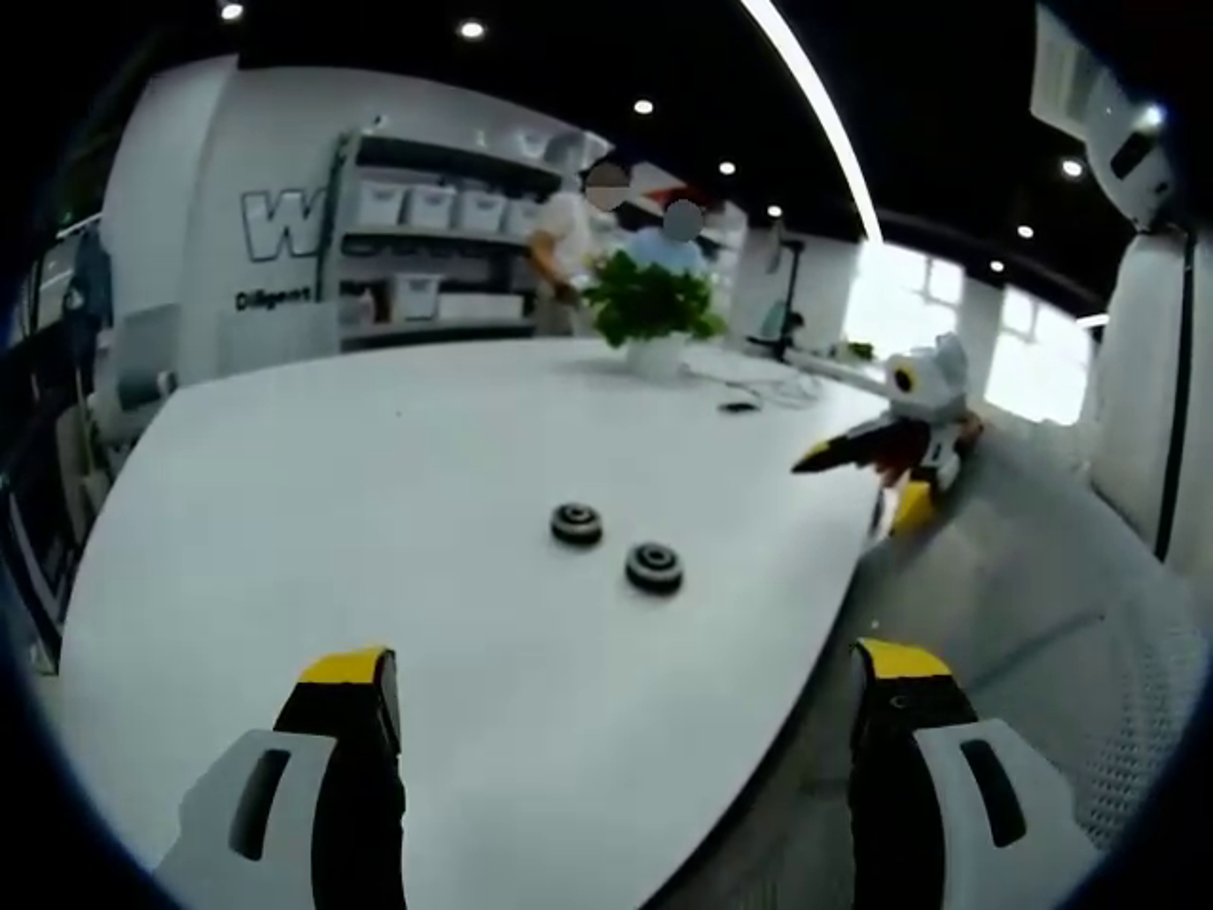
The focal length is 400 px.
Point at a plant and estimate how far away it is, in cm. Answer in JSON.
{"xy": [637, 302], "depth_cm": 88.6}
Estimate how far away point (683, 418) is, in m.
0.700
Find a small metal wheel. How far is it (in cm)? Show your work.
Position in the image: (654, 567)
Endpoints: (626, 567), (681, 567)
Apparent span = 681 - 626 = 55 px
Actual span ≈ 4.0 cm
Depth = focal length · actual span / apparent span = 400 · 4.0 / 55 = 29.1 cm
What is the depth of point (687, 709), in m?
0.192
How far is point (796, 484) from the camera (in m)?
0.502
